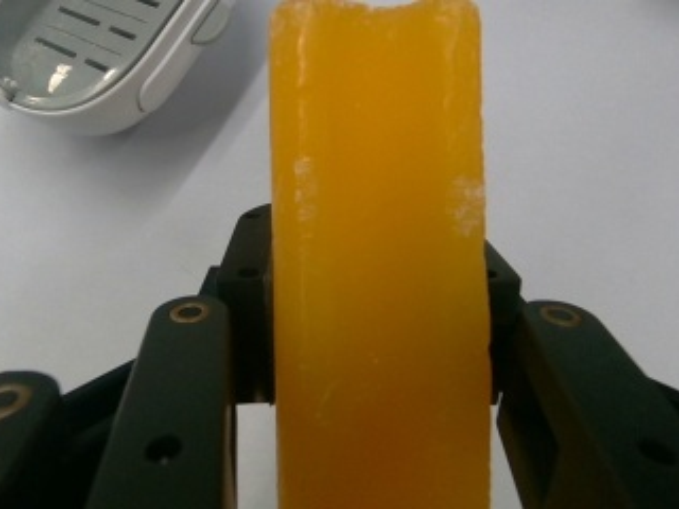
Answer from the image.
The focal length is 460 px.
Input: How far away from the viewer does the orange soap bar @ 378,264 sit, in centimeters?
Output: 7.4 cm
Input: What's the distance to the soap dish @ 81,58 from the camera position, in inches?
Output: 6.5 in
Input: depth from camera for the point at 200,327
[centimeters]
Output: 7.2 cm
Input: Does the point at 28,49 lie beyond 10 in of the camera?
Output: no
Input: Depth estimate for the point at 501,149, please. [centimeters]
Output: 22.0 cm
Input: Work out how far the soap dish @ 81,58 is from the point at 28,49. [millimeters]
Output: 29 mm
